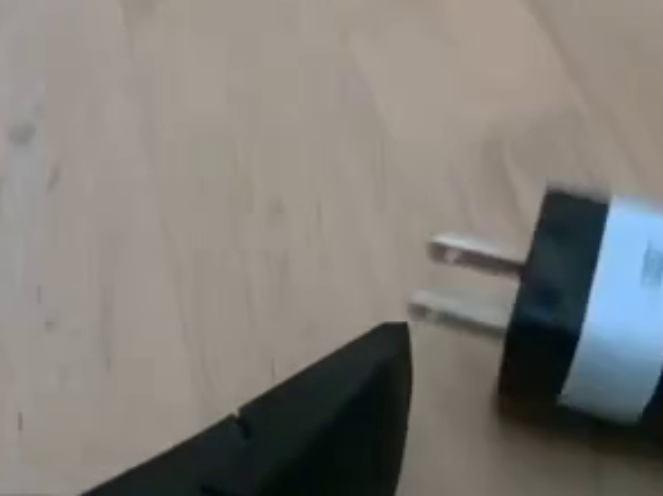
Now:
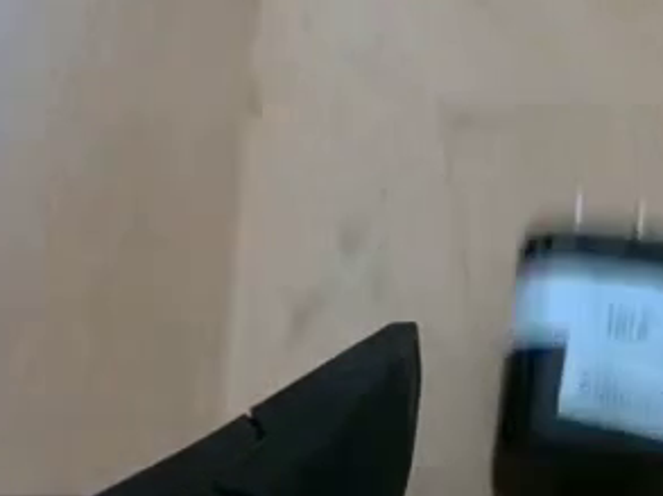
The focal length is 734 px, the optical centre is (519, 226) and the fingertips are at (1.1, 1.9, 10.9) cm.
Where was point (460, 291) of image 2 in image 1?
[151, 176]
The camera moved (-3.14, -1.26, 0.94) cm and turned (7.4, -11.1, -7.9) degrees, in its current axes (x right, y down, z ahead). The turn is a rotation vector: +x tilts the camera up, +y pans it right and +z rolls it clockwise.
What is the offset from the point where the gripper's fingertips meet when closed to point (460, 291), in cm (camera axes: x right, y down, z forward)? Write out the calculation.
Same point in image 1: (151, 176)
Lens distortion: small
With the camera's turn undone = (151, 176) rotated by (-7.4, 11.1, 7.9) degrees = (319, 234)
Shift in x = 319 - 460 = -141 px
Pixels from centre = 319 - 519 = -200 px
Depth = (focal length * move right - pixels from centre * move ahead) / shift = (734 * (-3.14) - (-200) * 0.94) / (-141) = (-2304.76 - (-188)) / (-141) = -2116.76 / (-141) = 15.0 cm
Right of the camera = (x - centre x) * depth / focal length = (460 - 519) * 15.0 / 734 = -1.2 cm
Down from the camera = (y - centre y) * depth / focal length = (291 - 226) * 15.0 / 734 = 1.3 cm
Offset = (right, down, depth) - fingertips = (-1.2, 1.3, 15.0) - (1.1, 1.9, 10.9) = (-2.3, -0.6, 4.1) cm
Would the fingertips close on that exact spot? no
